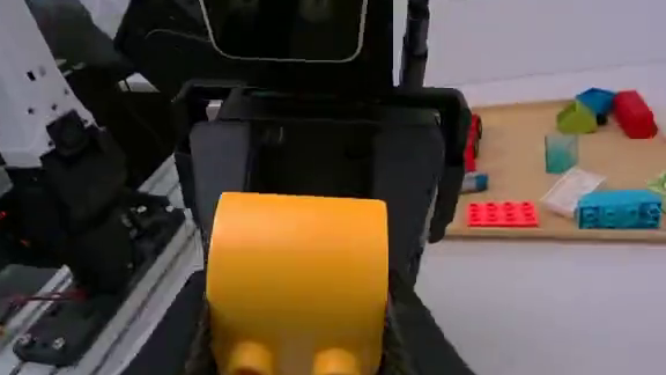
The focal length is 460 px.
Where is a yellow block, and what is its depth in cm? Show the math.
Position in the image: (298, 254)
Edge pixels: (207, 298), (387, 298)
Apparent size = 387 - 207 = 180 px
Actual size ≈ 3.1 cm
Distance from the camera = focal length × actual size / apparent size = 460 × 3.1 / 180 = 7.9 cm
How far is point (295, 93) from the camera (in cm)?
15.7
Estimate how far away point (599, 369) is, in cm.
30.8
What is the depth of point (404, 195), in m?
0.124
